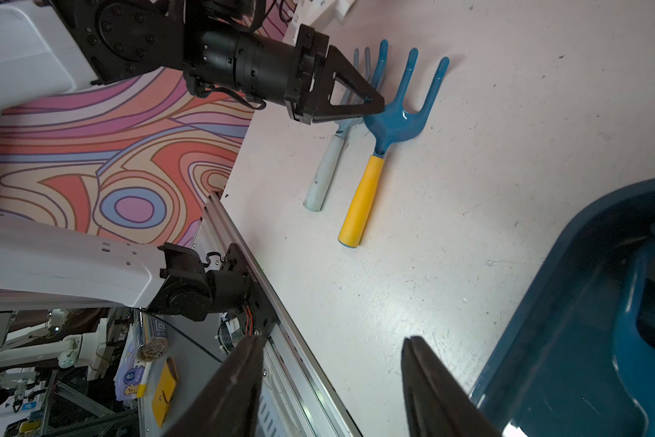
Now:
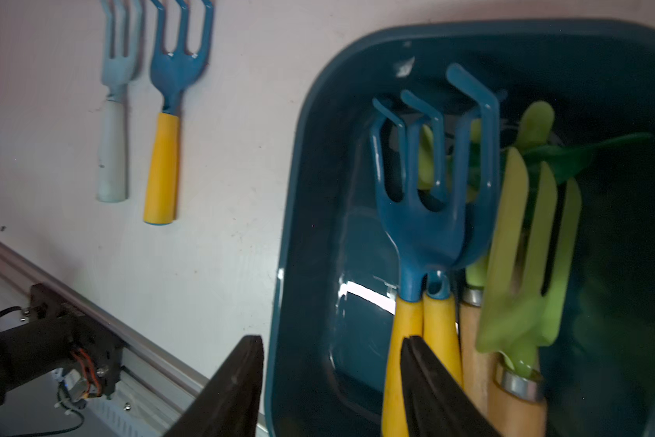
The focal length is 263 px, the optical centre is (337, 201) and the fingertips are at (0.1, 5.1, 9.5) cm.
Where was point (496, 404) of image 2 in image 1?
out of view
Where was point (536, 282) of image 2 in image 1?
out of view
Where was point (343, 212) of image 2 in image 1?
[558, 321]
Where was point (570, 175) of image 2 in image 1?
out of view
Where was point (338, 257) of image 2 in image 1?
[535, 364]
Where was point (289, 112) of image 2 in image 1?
[509, 194]
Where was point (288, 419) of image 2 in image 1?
out of view
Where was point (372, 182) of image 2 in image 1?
[614, 307]
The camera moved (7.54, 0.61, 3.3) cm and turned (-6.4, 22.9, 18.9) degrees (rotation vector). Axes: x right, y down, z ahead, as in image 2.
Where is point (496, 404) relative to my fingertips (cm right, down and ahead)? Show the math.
Same point in image 1: out of view, so can't triangulate
Depth by eye ≈ 13.6 cm
Right of the camera ≈ 8.3 cm
Down from the camera ≈ 9.8 cm
Offset = (right, down, depth) − fingertips = (8.3, 9.8, 13.6) − (0.1, 5.1, 9.5) = (8.2, 4.7, 4.1) cm
Between the fingers? no
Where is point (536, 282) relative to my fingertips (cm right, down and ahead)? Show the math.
Same point in image 1: out of view, so can't triangulate
Depth by eye ≈ 13.7 cm
Right of the camera ≈ 10.4 cm
Down from the camera ≈ 3.9 cm
Offset = (right, down, depth) − fingertips = (10.4, 3.9, 13.7) − (0.1, 5.1, 9.5) = (10.3, -1.2, 4.2) cm
Between the fingers? no
